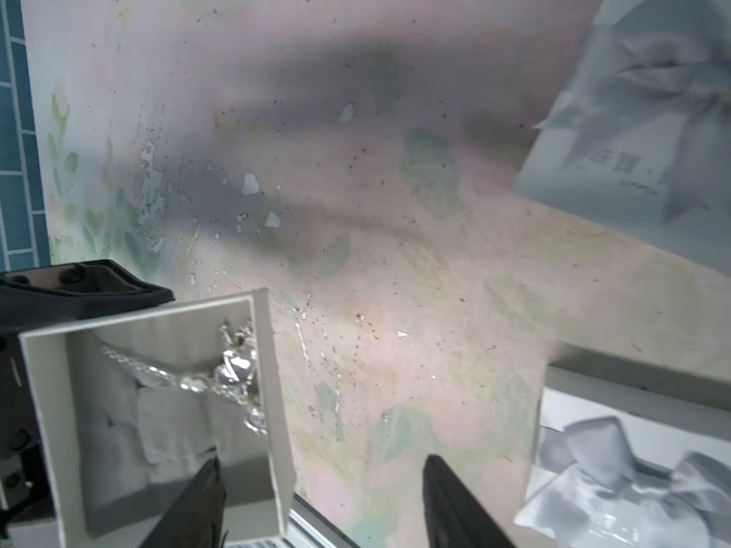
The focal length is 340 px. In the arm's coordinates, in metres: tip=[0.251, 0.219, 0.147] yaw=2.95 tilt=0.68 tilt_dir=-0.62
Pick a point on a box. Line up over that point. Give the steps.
Box: pixel (109, 511)
Going straight down, the gripper lands at: (453, 330)
Error right in the image: about -0.067 m
Error up in the image: about -0.028 m
Image right, in the arm's axes = (cos(yaw), sin(yaw)) = (cos(2.95), sin(2.95)) = (-0.982, 0.190)
Image up, in the arm's axes = (-sin(yaw), cos(yaw)) = (-0.190, -0.982)
Move = error right * image right + error up * image up = -0.067 * (-0.982, 0.190) + (-0.028) * (-0.190, -0.982) = (0.071, 0.015) m
Goal = tip + move = (0.251, 0.219) + (0.071, 0.015) = (0.322, 0.234) m
Distance to move = sqrt(0.071^2 + 0.015^2) = 0.073 m
Lined up to begin with (within 0.02 m)? 0.073 >= 0.02, so no
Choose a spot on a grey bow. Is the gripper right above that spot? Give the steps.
Grey bow: pixel (681, 76)
Going straight down, the gripper lands at: (453, 330)
Error right in the image: about 0.072 m
Error up in the image: about 0.106 m
Image right, in the arm's axes = (cos(yaw), sin(yaw)) = (cos(2.95), sin(2.95)) = (-0.982, 0.190)
Image up, in the arm's axes = (-sin(yaw), cos(yaw)) = (-0.190, -0.982)
Move = error right * image right + error up * image up = 0.072 * (-0.982, 0.190) + 0.106 * (-0.190, -0.982) = (-0.091, -0.090) m
Goal = tip + move = (0.251, 0.219) + (-0.091, -0.090) = (0.160, 0.129) m
Distance to move = sqrt((-0.091)^2 + (-0.090)^2) = 0.128 m
Lined up (within 0.02 m)? 0.128 >= 0.02, so no
